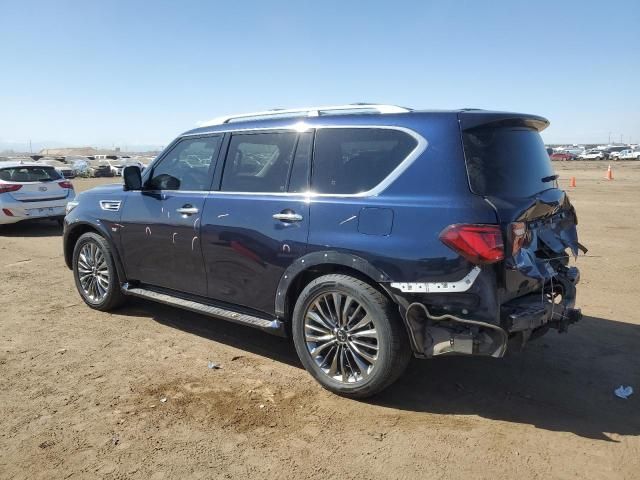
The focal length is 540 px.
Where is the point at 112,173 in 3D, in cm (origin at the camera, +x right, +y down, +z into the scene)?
(-1720, -551, 4450)

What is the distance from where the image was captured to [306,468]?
2961 mm

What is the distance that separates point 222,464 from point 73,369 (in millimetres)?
1946

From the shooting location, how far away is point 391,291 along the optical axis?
135 inches

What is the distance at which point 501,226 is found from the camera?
3.21 metres

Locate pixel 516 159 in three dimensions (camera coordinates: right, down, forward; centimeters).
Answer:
(133, -54, 362)

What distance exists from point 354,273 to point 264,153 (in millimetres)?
1363

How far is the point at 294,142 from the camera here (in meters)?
4.17

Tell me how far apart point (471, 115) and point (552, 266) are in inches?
49.5

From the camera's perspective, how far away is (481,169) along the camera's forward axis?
11.1 feet

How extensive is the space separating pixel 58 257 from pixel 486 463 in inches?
312

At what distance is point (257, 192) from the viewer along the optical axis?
14.0 ft

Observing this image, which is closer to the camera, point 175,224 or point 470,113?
point 470,113

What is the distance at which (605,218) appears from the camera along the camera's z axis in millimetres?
12969

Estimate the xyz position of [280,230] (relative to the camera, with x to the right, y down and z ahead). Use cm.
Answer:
(-29, -7, 400)

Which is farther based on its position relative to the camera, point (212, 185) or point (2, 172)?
point (2, 172)

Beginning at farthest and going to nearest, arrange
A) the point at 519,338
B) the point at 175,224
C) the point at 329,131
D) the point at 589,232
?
the point at 589,232 → the point at 175,224 → the point at 329,131 → the point at 519,338

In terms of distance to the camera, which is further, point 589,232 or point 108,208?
point 589,232

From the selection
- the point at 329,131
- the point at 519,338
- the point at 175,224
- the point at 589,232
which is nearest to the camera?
the point at 519,338

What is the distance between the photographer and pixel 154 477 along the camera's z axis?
9.47 feet

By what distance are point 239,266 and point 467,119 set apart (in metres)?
2.05

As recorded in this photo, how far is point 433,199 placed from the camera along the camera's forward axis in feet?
11.0

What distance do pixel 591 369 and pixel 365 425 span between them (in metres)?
2.04
